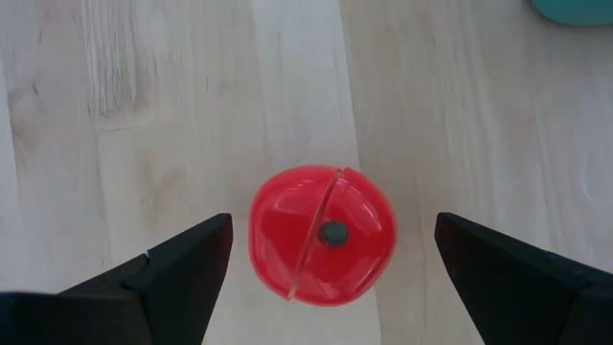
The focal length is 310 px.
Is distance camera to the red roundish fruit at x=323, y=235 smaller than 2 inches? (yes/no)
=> No.
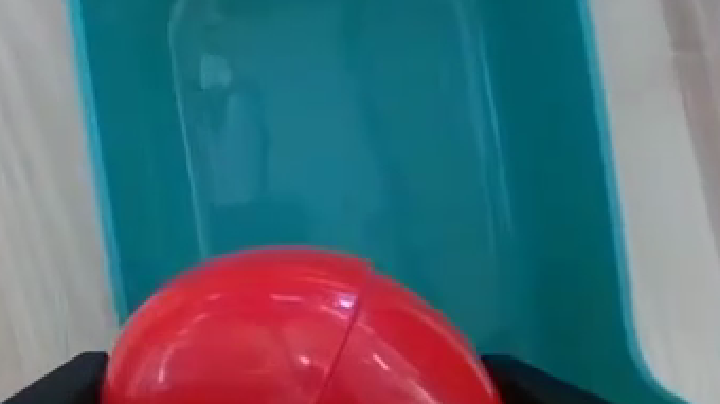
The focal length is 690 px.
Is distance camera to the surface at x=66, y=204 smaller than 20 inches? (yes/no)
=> Yes.
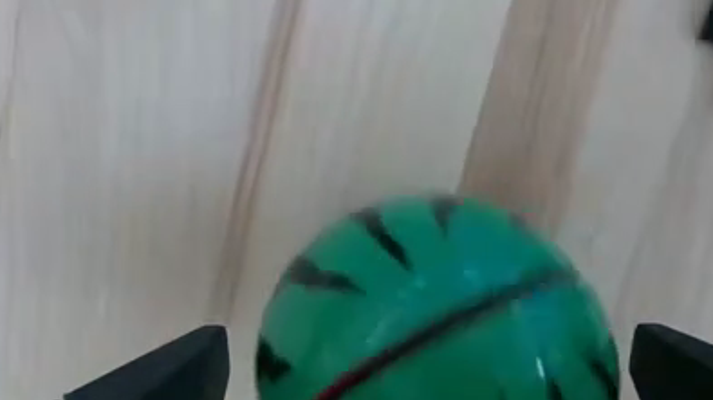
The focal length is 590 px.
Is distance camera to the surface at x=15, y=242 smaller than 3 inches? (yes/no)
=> No.
